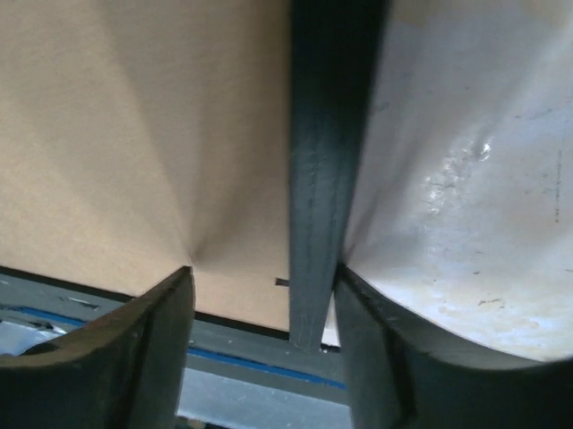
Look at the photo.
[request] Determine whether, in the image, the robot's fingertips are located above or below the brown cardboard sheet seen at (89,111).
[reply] Below
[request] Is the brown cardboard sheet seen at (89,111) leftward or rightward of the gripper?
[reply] Left
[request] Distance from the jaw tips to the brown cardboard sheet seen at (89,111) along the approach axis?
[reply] Approx. 12 millimetres
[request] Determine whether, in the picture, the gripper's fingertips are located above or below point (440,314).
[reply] Above
